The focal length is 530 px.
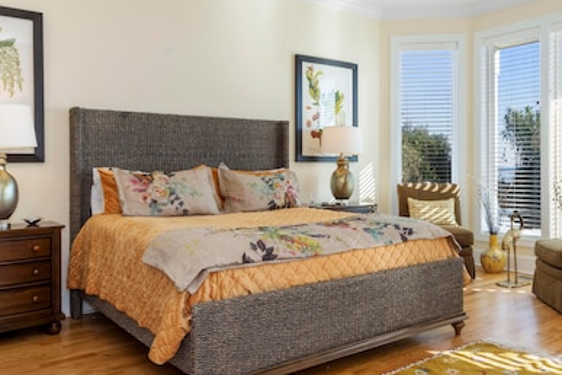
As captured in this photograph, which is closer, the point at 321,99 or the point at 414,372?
the point at 414,372

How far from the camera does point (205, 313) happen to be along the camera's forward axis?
2441 millimetres

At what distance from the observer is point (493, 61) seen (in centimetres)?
569

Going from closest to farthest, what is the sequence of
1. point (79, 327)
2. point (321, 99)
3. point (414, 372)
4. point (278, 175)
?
point (414, 372)
point (79, 327)
point (278, 175)
point (321, 99)

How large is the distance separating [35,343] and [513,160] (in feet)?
15.3

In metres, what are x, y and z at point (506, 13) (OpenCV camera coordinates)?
(2.42, -1.86, 5.49)

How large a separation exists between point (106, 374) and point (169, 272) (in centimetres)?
89

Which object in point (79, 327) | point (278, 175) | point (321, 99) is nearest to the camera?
point (79, 327)

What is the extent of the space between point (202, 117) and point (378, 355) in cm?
249

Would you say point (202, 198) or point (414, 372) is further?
point (202, 198)

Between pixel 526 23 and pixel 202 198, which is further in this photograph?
pixel 526 23

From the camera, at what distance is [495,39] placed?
18.4ft

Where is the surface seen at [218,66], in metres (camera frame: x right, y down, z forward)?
(-0.56, -1.09, 4.78)

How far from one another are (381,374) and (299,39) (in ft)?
11.4

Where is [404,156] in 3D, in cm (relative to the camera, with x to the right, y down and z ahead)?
(141, -36, 601)

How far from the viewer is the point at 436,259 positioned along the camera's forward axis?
3.41 metres

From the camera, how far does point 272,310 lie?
264cm

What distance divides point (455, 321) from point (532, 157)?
264 cm

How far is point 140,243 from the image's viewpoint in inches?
117

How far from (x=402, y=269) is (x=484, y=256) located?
273 centimetres

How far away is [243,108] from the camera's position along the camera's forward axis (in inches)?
195

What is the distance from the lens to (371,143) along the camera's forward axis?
5960mm

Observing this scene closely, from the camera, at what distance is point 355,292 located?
297 centimetres
